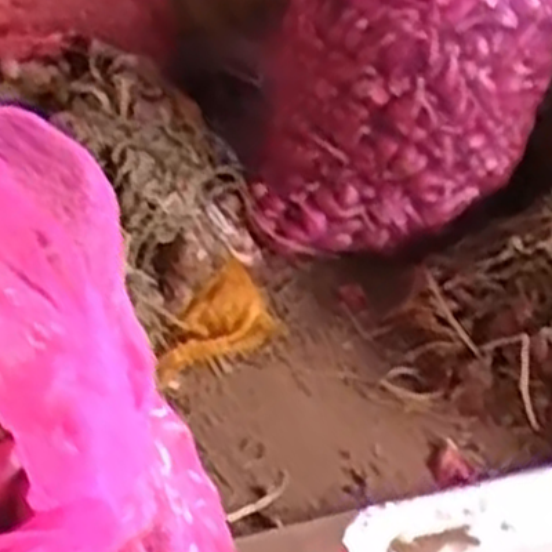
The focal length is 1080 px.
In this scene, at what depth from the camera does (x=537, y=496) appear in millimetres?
484

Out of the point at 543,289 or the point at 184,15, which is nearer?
the point at 543,289

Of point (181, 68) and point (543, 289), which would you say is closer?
point (543, 289)

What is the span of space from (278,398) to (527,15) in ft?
1.655

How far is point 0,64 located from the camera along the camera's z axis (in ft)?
4.498

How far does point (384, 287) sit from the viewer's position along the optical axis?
1.284 meters

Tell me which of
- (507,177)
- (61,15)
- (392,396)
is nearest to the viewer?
(392,396)

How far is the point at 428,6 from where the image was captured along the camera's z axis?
115.7cm

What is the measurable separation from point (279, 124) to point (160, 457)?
876 millimetres

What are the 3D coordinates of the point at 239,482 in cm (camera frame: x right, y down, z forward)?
(-3.6, 20.2, 106.9)

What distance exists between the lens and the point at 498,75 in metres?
1.202

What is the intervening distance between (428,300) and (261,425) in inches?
9.94

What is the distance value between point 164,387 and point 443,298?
1.090 ft

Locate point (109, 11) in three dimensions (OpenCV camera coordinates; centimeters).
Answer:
(-21.8, -34.7, 140.6)

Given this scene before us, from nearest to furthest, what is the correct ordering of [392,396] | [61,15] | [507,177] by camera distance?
[392,396] → [507,177] → [61,15]

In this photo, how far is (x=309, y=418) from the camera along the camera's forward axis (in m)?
1.131

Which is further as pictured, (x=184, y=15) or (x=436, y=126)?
(x=184, y=15)

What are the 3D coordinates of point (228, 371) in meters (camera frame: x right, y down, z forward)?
(-0.052, 0.104, 1.185)

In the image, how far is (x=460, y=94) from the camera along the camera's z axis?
3.931 feet

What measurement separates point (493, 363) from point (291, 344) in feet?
0.723

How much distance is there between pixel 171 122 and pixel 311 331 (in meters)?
0.317

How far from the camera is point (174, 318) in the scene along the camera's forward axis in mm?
1182

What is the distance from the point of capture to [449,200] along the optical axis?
1260 millimetres
